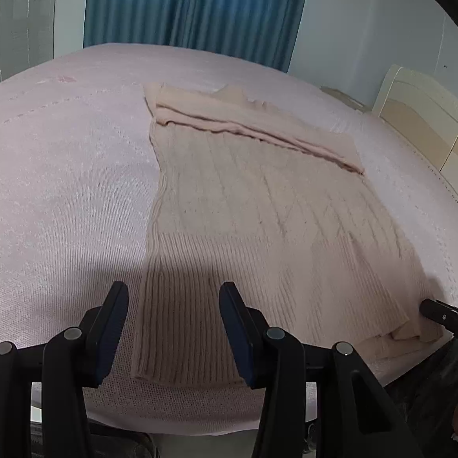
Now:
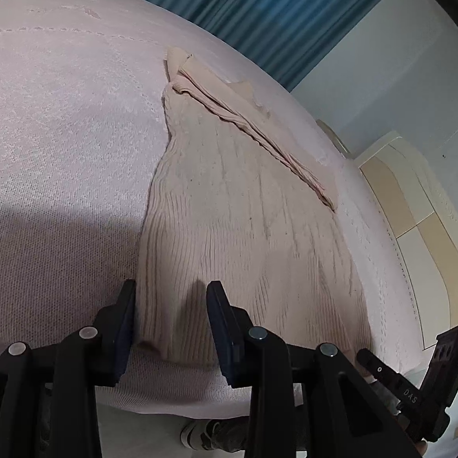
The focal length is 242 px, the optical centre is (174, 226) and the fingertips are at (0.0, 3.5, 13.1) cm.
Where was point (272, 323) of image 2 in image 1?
[301, 323]
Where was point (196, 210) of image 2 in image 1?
[195, 239]
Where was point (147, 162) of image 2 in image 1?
[142, 208]
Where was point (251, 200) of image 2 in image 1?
[258, 204]
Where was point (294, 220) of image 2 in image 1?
[313, 204]
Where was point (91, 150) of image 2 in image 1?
[89, 216]
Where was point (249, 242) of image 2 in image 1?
[263, 248]
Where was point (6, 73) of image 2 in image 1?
[3, 169]
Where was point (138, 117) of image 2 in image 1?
[128, 167]
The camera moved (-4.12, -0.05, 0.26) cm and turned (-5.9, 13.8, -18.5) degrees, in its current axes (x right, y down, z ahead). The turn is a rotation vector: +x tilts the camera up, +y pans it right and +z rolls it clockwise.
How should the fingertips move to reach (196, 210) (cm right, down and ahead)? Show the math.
In image 1: (195, 239)
Lens distortion: small
With the camera's turn undone = (195, 239) rotated by (5.9, -13.8, 18.5) degrees = (136, 211)
Shift in x = 136 − 196 = -60 px
Pixels from centre = 136 − 174 = -38 px
Depth = (focal length × move right − pixels from centre × move ahead) ÷ shift = (242 × (-4.12) − (-38) × 0.26) ÷ (-60) = (-997.04 − (-9.88)) ÷ (-60) = -987.16 ÷ (-60) = 16.5 cm
Right of the camera = (x − centre x) × depth ÷ focal length = (196 − 174) × 16.5 ÷ 242 = 1.5 cm
Down from the camera = (y − centre y) × depth ÷ focal length = (210 − 226) × 16.5 ÷ 242 = -1.1 cm
Offset = (right, down, depth) − fingertips = (1.5, -1.1, 16.5) − (0.0, 3.5, 13.1) = (1.5, -4.6, 3.4) cm
Between the fingers? no
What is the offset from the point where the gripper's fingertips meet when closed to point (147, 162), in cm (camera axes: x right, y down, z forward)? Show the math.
In image 1: (142, 208)
Lens distortion: small
With the camera's turn undone = (142, 208) rotated by (5.9, -13.8, 18.5) degrees = (92, 161)
Shift in x = 92 − 147 = -55 px
Pixels from centre = 92 − 174 = -82 px
Depth = (focal length × move right − pixels from centre × move ahead) ÷ shift = (242 × (-4.12) − (-82) × 0.26) ÷ (-55) = (-997.04 − (-21.32)) ÷ (-55) = -975.72 ÷ (-55) = 17.7 cm
Right of the camera = (x − centre x) × depth ÷ focal length = (147 − 174) × 17.7 ÷ 242 = -2.0 cm
Down from the camera = (y − centre y) × depth ÷ focal length = (162 − 226) × 17.7 ÷ 242 = -4.7 cm
Offset = (right, down, depth) − fingertips = (-2.0, -4.7, 17.7) − (0.0, 3.5, 13.1) = (-2.0, -8.2, 4.6) cm
Between the fingers? no
